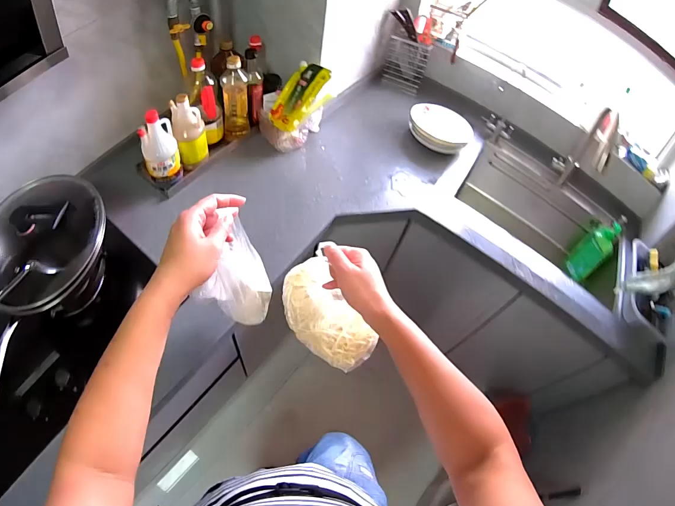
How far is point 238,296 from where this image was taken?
0.570m

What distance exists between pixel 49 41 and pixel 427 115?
1.055 metres

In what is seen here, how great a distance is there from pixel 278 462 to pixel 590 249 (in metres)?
1.629

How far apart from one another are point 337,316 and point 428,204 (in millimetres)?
514

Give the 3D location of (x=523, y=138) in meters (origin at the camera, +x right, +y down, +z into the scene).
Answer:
(0.661, -0.389, 1.124)

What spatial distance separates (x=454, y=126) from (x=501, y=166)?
10.66 inches

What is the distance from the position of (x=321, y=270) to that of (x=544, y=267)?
69.1cm

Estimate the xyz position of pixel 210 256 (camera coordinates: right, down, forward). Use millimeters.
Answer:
(-135, 4, 376)

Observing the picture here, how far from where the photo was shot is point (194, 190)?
2.844ft

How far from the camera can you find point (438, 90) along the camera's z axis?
121.3 centimetres

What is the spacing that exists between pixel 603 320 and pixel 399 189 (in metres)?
0.712

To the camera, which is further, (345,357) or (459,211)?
(459,211)

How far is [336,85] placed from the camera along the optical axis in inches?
45.55

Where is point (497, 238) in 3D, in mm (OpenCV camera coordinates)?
(442, -37, 943)

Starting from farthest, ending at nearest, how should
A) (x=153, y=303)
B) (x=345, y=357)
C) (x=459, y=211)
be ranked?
(x=459, y=211)
(x=345, y=357)
(x=153, y=303)

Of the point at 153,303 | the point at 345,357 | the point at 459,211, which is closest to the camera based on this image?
the point at 153,303

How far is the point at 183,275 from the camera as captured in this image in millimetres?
356

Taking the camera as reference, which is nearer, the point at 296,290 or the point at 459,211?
the point at 296,290

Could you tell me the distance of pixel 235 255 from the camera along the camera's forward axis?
0.530m

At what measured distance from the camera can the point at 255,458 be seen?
1.466 metres

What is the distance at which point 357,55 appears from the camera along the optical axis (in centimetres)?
113.5

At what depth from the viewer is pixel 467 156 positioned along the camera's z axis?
1112mm
